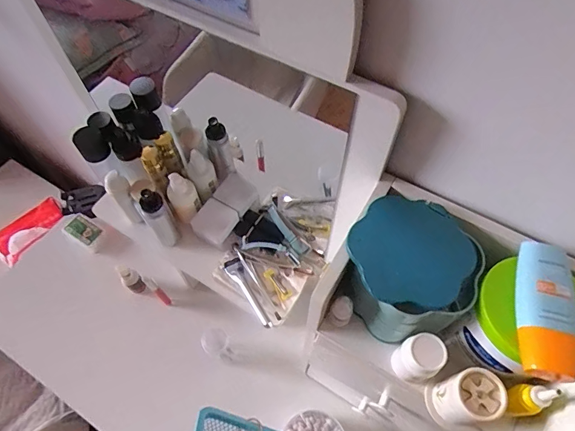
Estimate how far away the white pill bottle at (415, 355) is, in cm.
35.8
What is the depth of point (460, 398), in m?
0.325
